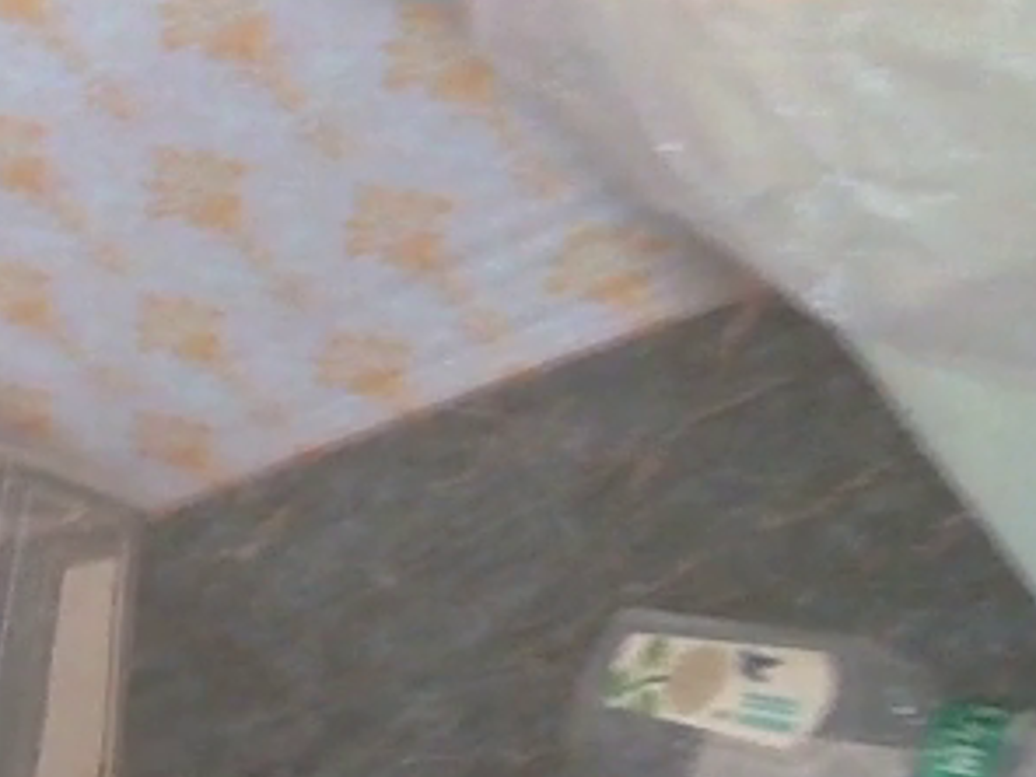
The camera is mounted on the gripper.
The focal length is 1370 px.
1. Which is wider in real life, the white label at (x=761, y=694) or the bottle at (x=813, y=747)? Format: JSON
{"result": "bottle"}
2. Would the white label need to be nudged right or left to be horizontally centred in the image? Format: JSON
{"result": "left"}
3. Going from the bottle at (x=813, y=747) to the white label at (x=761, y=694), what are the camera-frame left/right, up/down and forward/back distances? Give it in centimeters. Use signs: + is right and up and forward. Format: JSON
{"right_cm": -1.0, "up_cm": 1.3, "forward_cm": 1.6}
